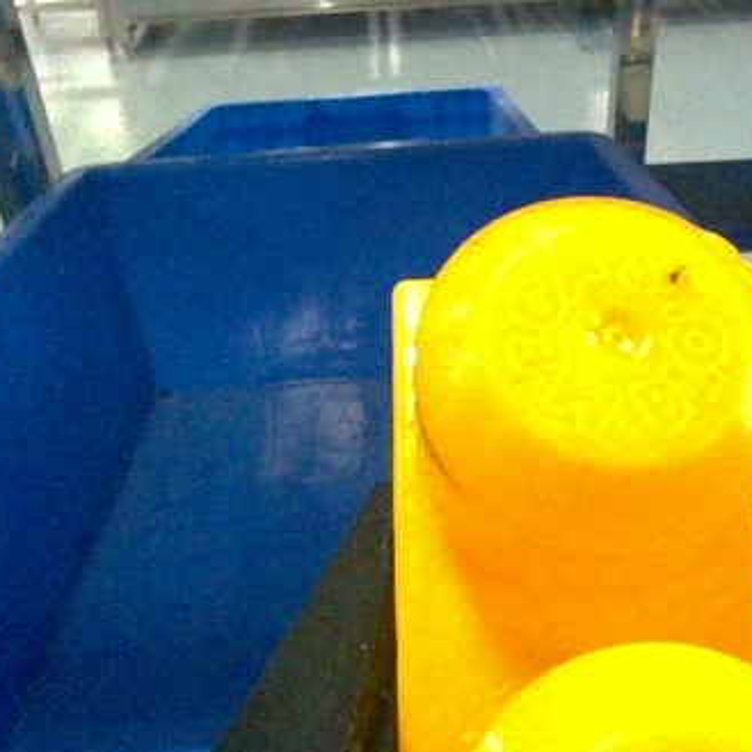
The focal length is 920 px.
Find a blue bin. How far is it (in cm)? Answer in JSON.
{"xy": [476, 110], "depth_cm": 102.7}
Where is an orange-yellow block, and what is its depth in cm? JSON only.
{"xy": [593, 378], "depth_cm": 6.3}
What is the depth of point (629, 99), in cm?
101.3
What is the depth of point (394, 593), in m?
0.07
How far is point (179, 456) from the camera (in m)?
0.59
